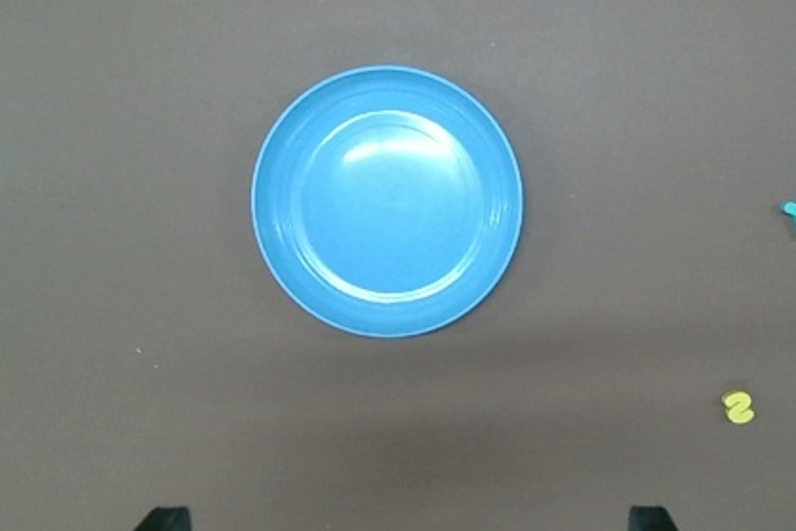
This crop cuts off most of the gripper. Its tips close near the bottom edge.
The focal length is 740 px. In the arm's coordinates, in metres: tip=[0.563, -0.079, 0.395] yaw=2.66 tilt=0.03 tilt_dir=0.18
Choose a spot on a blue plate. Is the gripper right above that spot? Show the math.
Blue plate: pixel (387, 177)
Where the gripper would land: (459, 270)
Error right in the picture ~ -0.053 m
Error up in the picture ~ 0.071 m
Picture right, in the arm's axes = (cos(yaw), sin(yaw)) = (cos(2.66), sin(2.66)) = (-0.886, 0.463)
Picture up, in the arm's axes = (-sin(yaw), cos(yaw)) = (-0.463, -0.886)
Move = error right * picture right + error up * picture up = -0.053 * (-0.886, 0.463) + 0.071 * (-0.463, -0.886) = (0.014, -0.087) m
New position = tip + move = (0.563, -0.079) + (0.014, -0.087) = (0.577, -0.166) m
Length of the move = sqrt(0.014**2 + (-0.087)**2) = 0.088 m
Lined up (within 0.02 m)? 0.088 >= 0.02, so no
